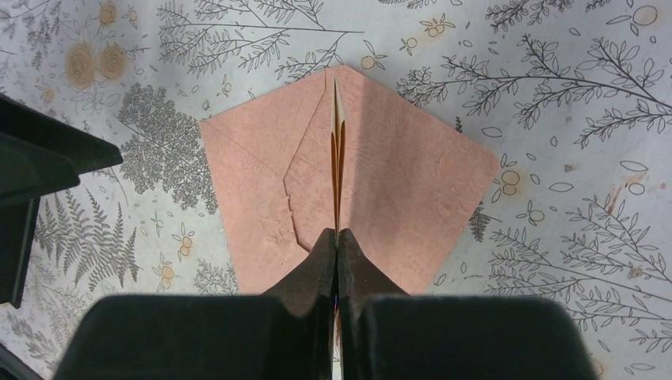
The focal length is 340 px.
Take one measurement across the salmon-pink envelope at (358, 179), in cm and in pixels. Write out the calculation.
True size ~ 19.2 cm
Edge pixels: (212, 179), (491, 179)
Size in the image = 491 - 212 = 279 px
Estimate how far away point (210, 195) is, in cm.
26.1
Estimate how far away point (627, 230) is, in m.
0.169
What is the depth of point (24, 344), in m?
0.377
